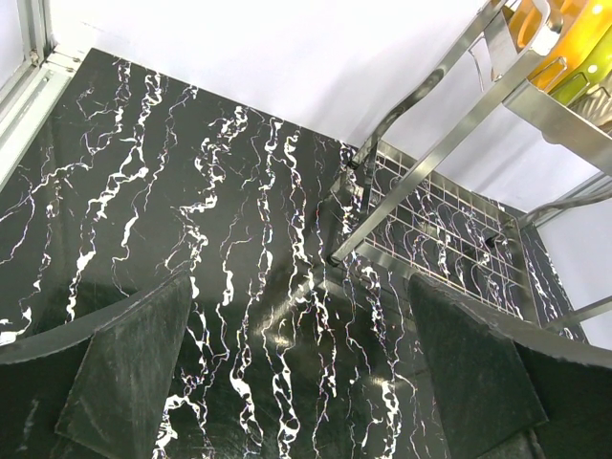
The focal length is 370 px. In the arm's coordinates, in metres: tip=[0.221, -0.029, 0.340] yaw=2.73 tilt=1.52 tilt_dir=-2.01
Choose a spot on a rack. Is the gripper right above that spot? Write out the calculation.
Rack: at (385, 210)
Going straight down, the gripper lands at: (169, 423)
Gap right in the image: about 0.212 m
Gap up in the image: about 0.263 m
Image right, in the arm's axes = (cos(yaw), sin(yaw)) = (cos(2.73), sin(2.73)) = (-0.916, 0.400)
Image up, in the arm's axes = (-sin(yaw), cos(yaw)) = (-0.400, -0.916)
Move = gap right * image right + gap up * image up = 0.212 * (-0.916, 0.400) + 0.263 * (-0.400, -0.916) = (-0.299, -0.156) m
Target = tip + move = (0.221, -0.029) + (-0.299, -0.156) = (-0.078, -0.185) m
Length of the move = sqrt((-0.299)^2 + (-0.156)^2) = 0.337 m
Lined up (within 0.02 m)? 0.337 >= 0.02, so no
